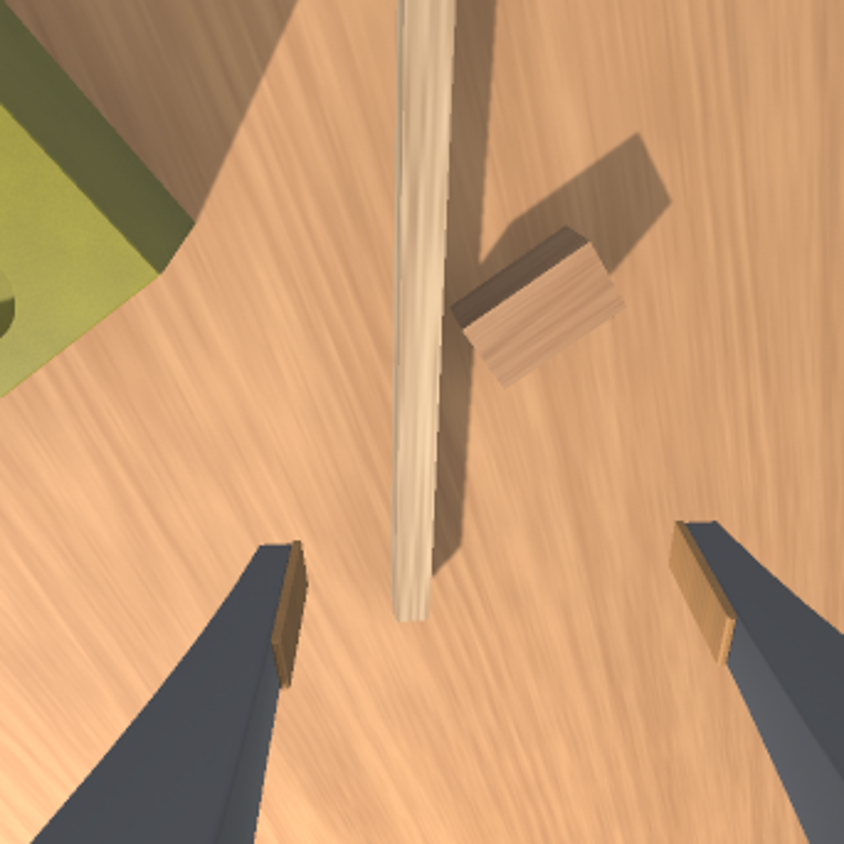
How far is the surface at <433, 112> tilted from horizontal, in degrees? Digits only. 0
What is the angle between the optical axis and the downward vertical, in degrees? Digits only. 28
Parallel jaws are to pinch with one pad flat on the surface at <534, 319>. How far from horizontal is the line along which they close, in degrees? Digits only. 90
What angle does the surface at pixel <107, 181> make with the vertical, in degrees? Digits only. 0
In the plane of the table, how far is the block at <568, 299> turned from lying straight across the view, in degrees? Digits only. 34
